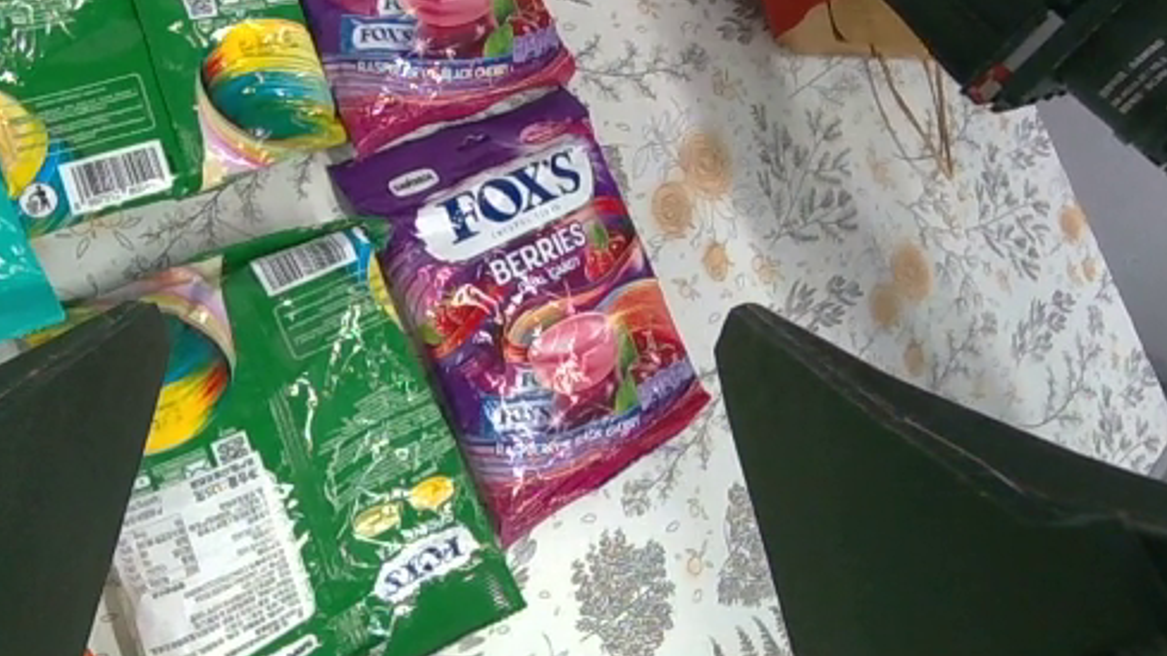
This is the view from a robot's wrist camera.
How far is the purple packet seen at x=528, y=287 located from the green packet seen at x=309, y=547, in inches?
5.6 inches
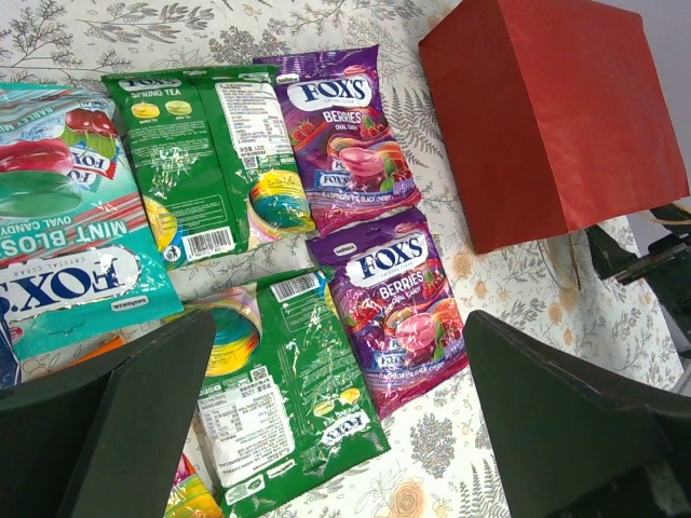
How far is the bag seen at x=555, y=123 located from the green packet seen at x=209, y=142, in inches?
12.8 inches
